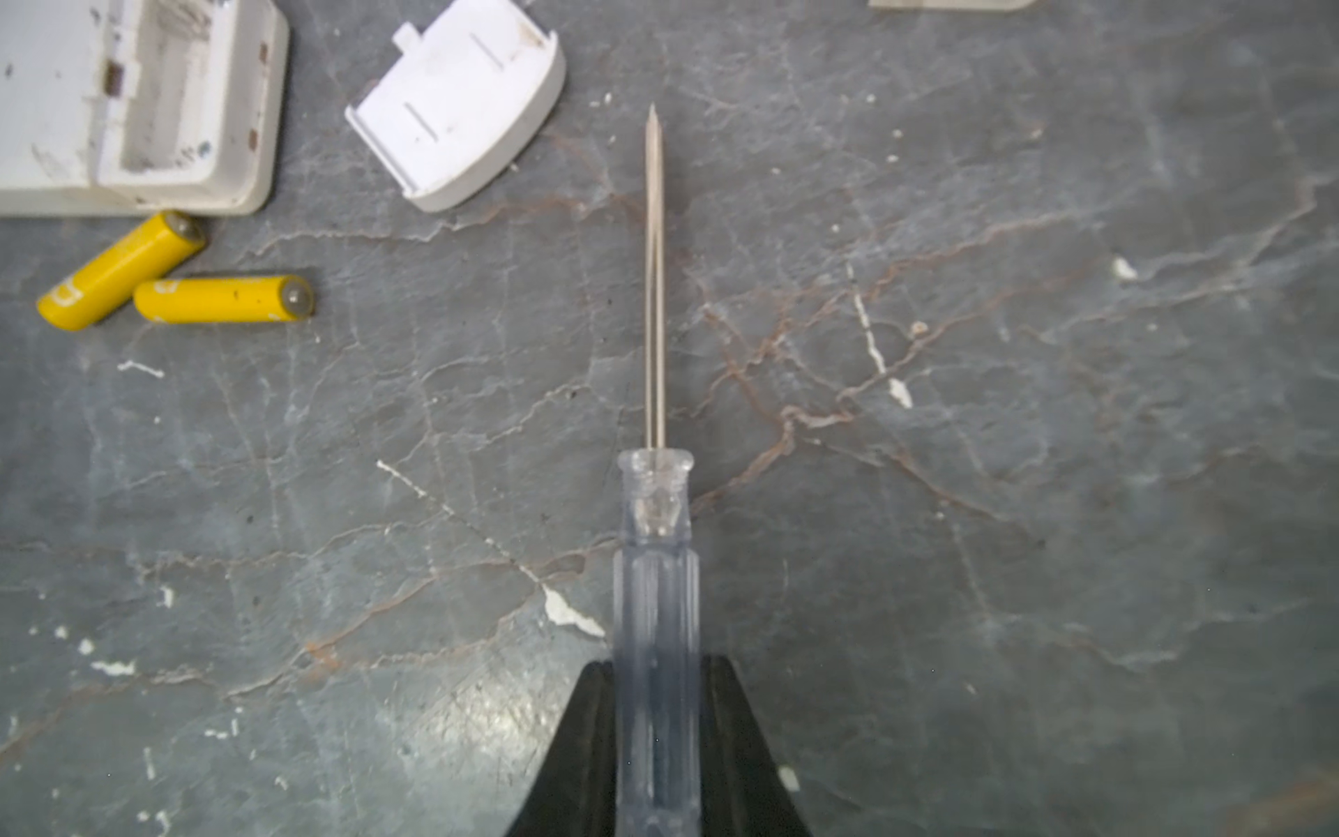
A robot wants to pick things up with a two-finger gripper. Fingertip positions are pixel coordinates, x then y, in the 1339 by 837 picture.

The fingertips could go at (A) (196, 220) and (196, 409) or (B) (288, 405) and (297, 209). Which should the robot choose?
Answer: B

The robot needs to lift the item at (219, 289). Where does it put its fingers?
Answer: [[227, 362], [248, 255]]

